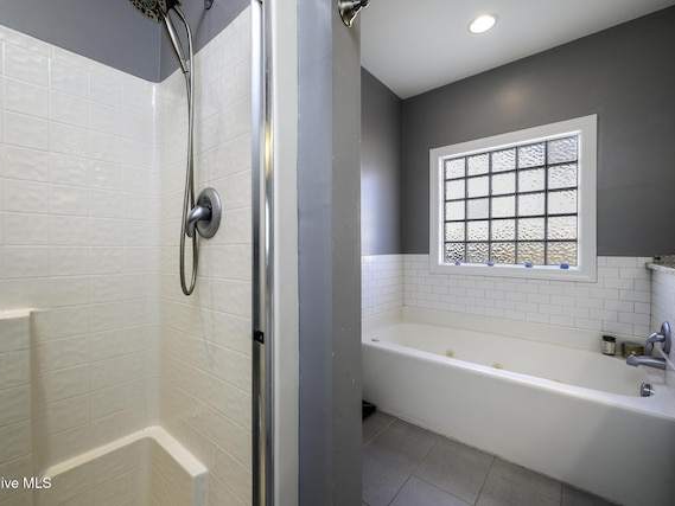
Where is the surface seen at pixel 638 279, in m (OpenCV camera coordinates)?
(1.98, 0.17, 1.91)

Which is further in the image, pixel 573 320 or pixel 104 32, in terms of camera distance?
pixel 573 320

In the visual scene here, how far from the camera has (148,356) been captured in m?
1.16

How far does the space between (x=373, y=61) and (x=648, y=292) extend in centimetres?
257

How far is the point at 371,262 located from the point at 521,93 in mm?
1828

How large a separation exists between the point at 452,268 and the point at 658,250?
125cm

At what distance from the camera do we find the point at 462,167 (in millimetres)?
2680

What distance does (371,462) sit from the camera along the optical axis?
1.51 meters

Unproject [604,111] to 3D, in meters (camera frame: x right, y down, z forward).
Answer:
(1.86, -0.99, 2.02)

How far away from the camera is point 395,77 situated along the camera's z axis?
2509 mm

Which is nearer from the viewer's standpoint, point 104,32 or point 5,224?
point 5,224

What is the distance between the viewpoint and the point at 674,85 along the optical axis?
183cm

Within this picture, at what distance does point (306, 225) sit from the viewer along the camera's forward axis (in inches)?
28.1

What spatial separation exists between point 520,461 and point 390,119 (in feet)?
9.00

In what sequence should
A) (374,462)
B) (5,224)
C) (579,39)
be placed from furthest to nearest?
(579,39) > (374,462) > (5,224)

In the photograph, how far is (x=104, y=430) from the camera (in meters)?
1.04

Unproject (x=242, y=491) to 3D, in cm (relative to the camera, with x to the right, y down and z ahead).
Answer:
(-29, 73, 81)

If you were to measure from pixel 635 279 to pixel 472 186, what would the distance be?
1285 mm

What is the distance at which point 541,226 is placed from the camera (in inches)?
92.4

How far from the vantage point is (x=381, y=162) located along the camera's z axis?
2.57m

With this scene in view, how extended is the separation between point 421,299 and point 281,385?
91.0 inches

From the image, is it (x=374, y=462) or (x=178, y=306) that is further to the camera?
(x=374, y=462)

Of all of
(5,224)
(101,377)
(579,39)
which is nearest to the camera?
(5,224)
